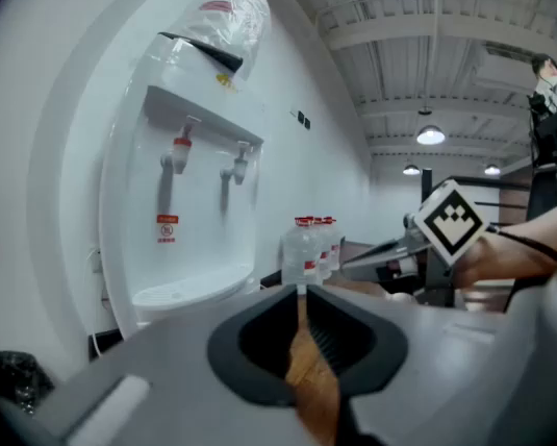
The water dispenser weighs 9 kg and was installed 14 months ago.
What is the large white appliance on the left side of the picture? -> A water dispenser
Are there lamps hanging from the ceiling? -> Yes, there are.
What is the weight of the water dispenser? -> 9 kg
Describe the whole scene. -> A white water dispenser with two taps stands against a white wall, with large clear bottles further back. A black gripper is at the bottom of the view, and a device carrying a black-and-white square marker is on the right near a person's arm. Lamps hang from a white ceiling in the background.
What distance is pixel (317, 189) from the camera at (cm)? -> Maybe 147.5cm.
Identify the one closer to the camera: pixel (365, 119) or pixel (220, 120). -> Pixel (220, 120), I think.
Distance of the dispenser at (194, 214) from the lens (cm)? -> 25.1cm from the camera.
